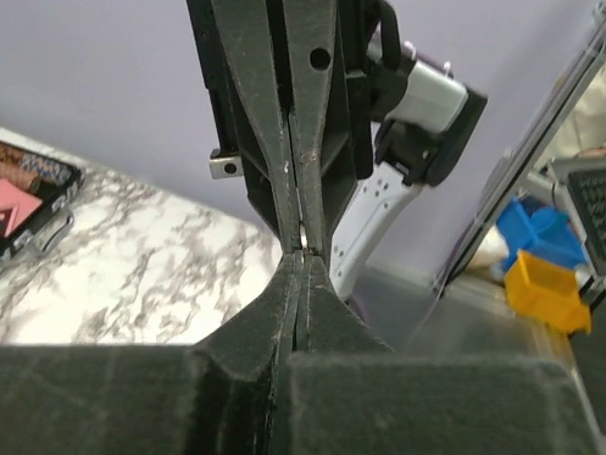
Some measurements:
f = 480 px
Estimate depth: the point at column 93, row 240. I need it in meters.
0.788 m
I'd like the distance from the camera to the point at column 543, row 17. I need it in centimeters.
68.1 cm
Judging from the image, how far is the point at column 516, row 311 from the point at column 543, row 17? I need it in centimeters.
59.3 cm
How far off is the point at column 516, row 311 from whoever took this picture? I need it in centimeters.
99.9 cm
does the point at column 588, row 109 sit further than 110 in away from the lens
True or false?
False
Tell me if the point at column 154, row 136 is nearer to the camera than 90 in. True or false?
True
